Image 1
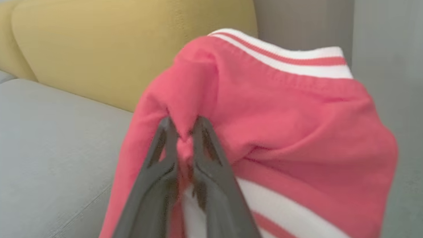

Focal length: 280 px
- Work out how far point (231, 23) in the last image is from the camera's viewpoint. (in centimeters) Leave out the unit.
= 65.3
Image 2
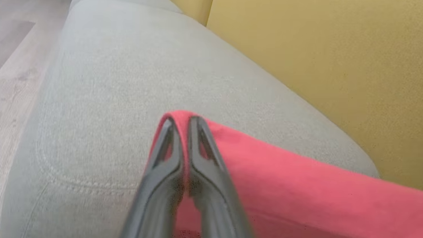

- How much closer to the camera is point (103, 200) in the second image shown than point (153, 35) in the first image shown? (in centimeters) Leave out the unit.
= 32.0
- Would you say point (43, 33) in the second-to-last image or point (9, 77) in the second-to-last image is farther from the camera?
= point (9, 77) in the second-to-last image
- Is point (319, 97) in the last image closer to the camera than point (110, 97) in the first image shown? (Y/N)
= Y
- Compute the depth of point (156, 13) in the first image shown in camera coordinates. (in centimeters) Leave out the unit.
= 57.5
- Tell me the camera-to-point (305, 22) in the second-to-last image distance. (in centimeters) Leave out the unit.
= 72.6
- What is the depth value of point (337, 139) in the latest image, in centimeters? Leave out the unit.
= 50.2
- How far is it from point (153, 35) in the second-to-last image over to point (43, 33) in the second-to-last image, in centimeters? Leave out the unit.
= 64.8
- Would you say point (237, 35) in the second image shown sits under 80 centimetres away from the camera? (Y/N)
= N
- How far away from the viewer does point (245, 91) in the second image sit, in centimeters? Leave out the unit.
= 53.9
